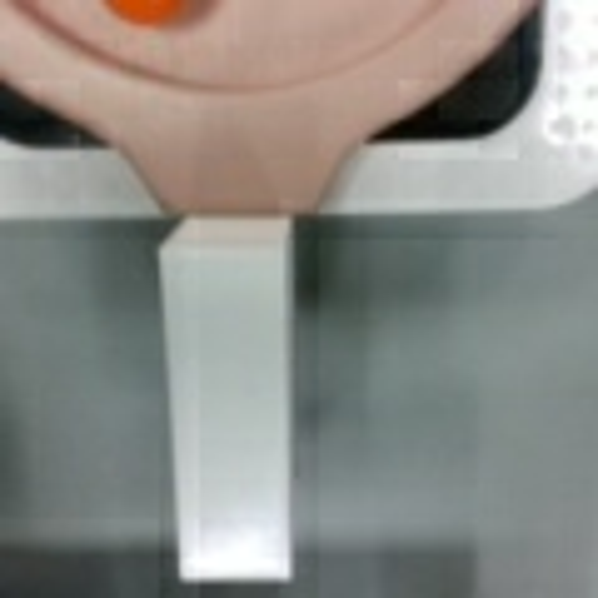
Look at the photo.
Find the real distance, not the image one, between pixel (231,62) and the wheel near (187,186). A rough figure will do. I can't answer that: there isn't a wheel in the photo.
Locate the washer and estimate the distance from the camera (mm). I can't answer that: there isn't a washer in the photo.
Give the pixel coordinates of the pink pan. (251,112)
